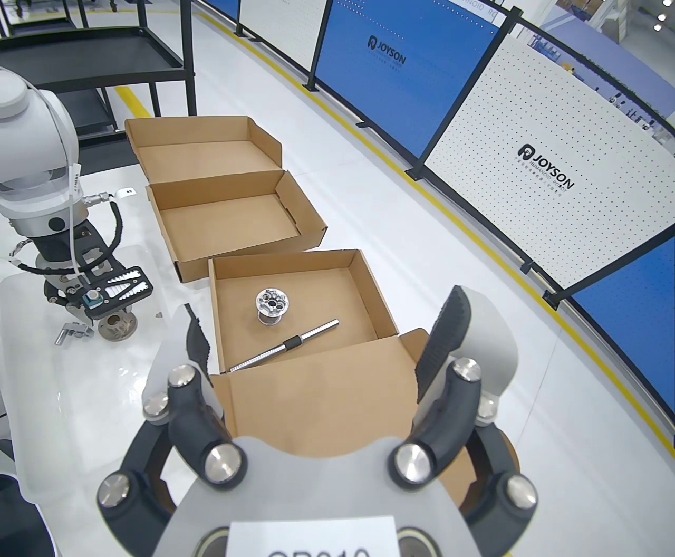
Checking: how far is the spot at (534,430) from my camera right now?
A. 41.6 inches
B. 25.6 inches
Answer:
A. 41.6 inches
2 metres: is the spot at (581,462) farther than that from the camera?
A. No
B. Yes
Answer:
A. No
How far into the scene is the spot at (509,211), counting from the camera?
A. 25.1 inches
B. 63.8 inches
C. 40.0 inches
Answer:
B. 63.8 inches
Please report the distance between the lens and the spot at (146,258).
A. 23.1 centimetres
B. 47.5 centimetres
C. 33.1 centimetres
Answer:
B. 47.5 centimetres
